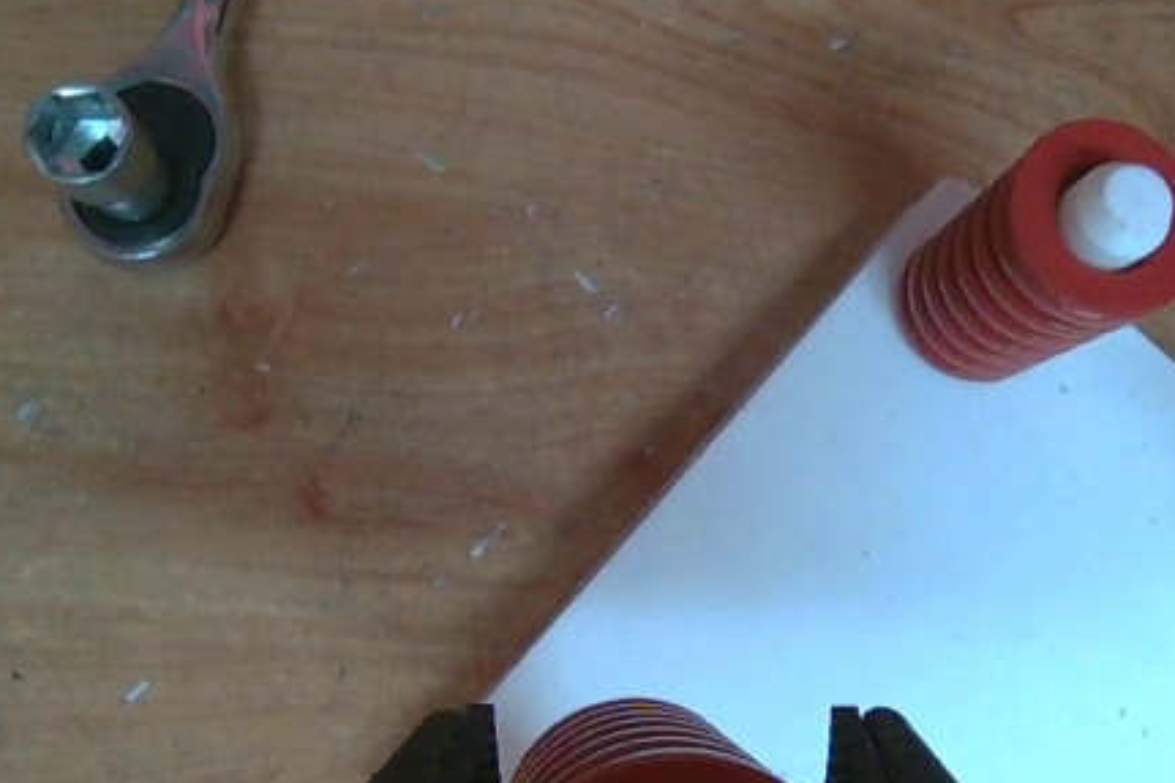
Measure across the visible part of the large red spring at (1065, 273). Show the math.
Physical span ≈ 2.6 cm
Edge pixels: (989, 190), (1114, 327)
Span in pixels = √((1114 − 989)² + (327 − 190)²) = 185 px
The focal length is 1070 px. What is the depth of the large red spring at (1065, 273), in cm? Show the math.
Depth = focal length × physical span / span in pixels = 1070 × 2.6 / 185 = 15.0 cm
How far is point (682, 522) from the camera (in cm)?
18.7
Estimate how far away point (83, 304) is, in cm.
19.7
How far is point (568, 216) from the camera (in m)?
0.210
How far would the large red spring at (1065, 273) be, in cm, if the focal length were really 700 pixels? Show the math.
Depth = focal length × physical span / span in pixels = 700 × 2.6 / 185 = 9.8 cm
